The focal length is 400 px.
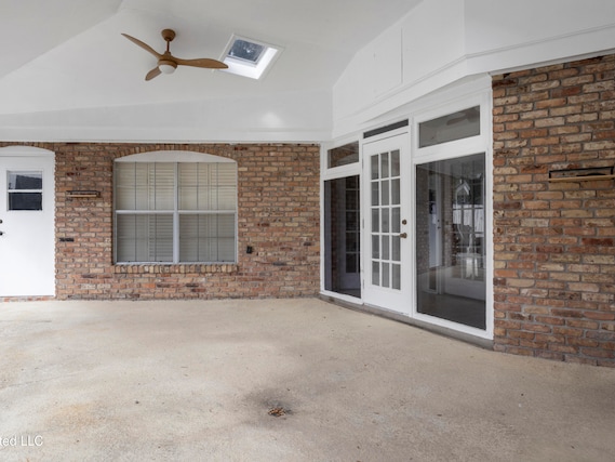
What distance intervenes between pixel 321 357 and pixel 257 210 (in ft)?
9.92

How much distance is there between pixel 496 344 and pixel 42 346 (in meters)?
4.04

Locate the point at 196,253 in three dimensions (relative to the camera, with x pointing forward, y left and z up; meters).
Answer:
(6.00, 1.69, -0.34)

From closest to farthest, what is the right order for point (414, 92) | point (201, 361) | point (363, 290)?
point (201, 361)
point (414, 92)
point (363, 290)

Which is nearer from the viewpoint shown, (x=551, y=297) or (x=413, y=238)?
(x=551, y=297)

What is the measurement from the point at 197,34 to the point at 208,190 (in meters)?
2.23

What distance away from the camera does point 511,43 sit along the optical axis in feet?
10.7

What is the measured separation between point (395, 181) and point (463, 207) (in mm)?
867

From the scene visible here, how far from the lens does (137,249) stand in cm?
590

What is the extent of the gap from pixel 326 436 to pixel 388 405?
542 millimetres

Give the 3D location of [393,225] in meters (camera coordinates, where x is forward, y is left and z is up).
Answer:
(4.71, -1.01, 0.06)

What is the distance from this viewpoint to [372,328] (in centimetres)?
425

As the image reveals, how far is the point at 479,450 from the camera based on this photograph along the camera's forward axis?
197cm

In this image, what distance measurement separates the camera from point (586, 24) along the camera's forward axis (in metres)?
3.04

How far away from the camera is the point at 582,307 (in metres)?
3.20

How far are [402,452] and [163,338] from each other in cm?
267

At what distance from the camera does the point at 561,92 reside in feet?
10.7

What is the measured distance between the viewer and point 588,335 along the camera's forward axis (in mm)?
3181

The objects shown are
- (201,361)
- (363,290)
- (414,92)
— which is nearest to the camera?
(201,361)

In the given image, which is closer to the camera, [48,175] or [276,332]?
[276,332]

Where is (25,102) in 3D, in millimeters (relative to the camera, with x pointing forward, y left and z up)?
(5300, 3841, 1750)

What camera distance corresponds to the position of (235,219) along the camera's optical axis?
19.7 ft

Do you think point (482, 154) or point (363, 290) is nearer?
point (482, 154)
